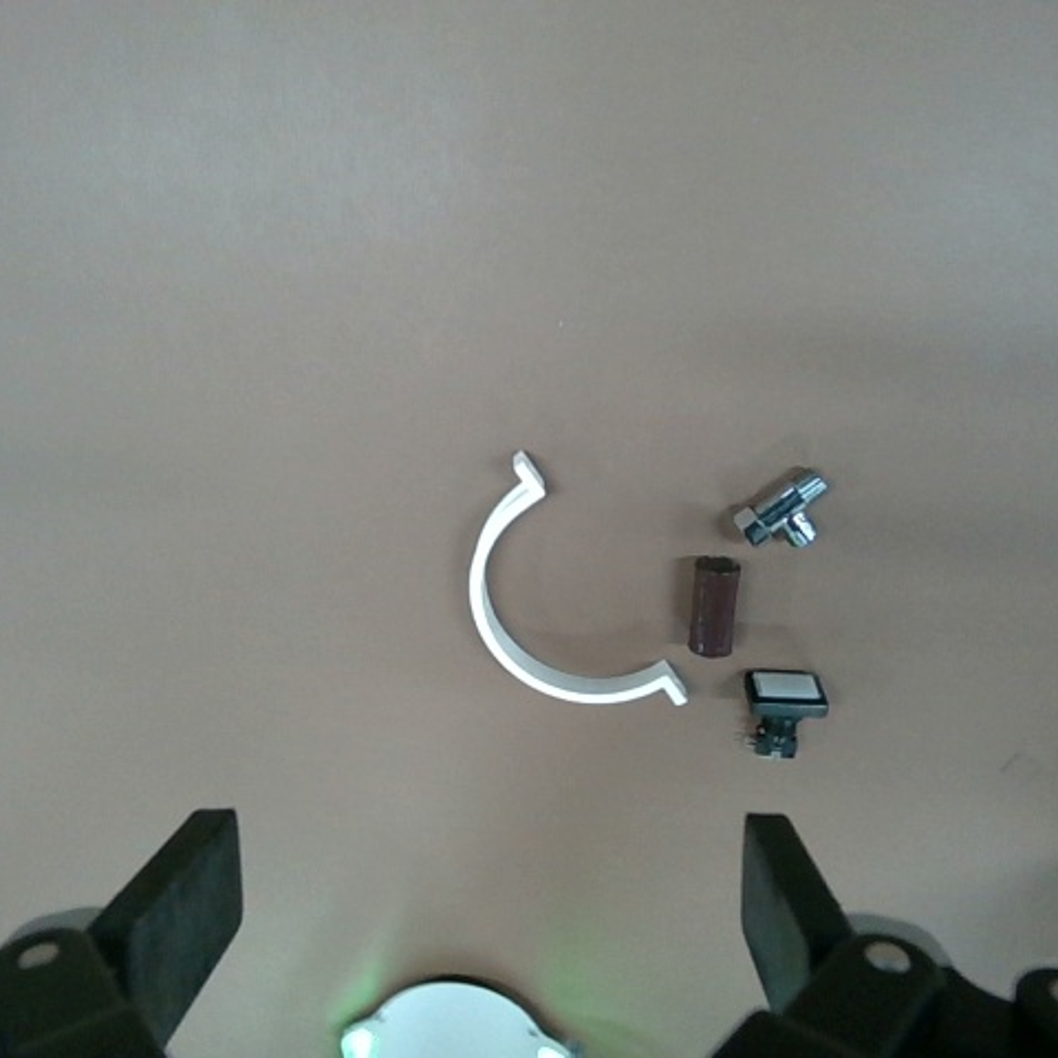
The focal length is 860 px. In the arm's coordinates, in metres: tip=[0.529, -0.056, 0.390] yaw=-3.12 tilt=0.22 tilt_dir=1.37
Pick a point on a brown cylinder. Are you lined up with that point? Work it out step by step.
Brown cylinder: pixel (717, 574)
Where the gripper would land: (558, 449)
Offset right in the image ~ 0.100 m
Offset up in the image ~ -0.076 m
Image right, in the arm's axes = (cos(yaw), sin(yaw)) = (cos(-3.12), sin(-3.12)) = (-1.000, -0.022)
Image up, in the arm's axes = (-sin(yaw), cos(yaw)) = (0.022, -1.000)
Move = offset right * image right + offset up * image up = 0.100 * (-1.000, -0.022) + (-0.076) * (0.022, -1.000) = (-0.102, 0.074) m
New position = tip + move = (0.529, -0.056) + (-0.102, 0.074) = (0.427, 0.018) m
Length of the move = sqrt((-0.102)**2 + 0.074**2) = 0.126 m
Lined up (within 0.02 m)? 0.126 >= 0.02, so no
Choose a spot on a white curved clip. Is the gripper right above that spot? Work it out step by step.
White curved clip: pixel (574, 688)
Where the gripper would land: (558, 449)
Offset right in the image ~ 0.008 m
Offset up in the image ~ -0.162 m
Image right, in the arm's axes = (cos(yaw), sin(yaw)) = (cos(-3.12), sin(-3.12)) = (-1.000, -0.022)
Image up, in the arm's axes = (-sin(yaw), cos(yaw)) = (0.022, -1.000)
Move = offset right * image right + offset up * image up = 0.008 * (-1.000, -0.022) + (-0.162) * (0.022, -1.000) = (-0.012, 0.162) m
New position = tip + move = (0.529, -0.056) + (-0.012, 0.162) = (0.517, 0.106) m
Length of the move = sqrt((-0.012)**2 + 0.162**2) = 0.162 m
Lined up (within 0.02 m)? 0.162 >= 0.02, so no
